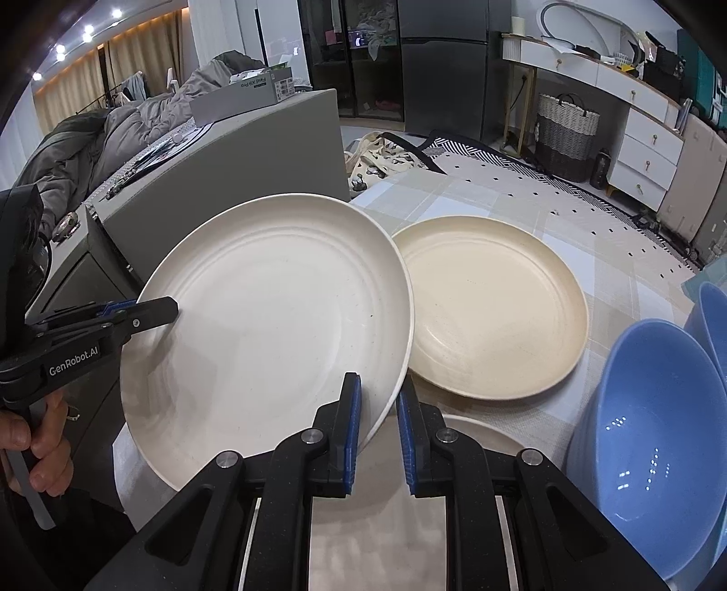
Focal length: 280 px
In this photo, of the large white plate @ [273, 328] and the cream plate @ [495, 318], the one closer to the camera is the large white plate.
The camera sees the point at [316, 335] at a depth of 168 mm.
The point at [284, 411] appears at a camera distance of 146 mm.
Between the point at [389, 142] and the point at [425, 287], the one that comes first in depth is the point at [425, 287].
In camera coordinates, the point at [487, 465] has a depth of 64 mm.
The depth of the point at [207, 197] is 339 mm.
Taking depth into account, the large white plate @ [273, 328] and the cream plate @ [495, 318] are 189 mm apart.
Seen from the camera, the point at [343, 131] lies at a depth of 1667 mm.
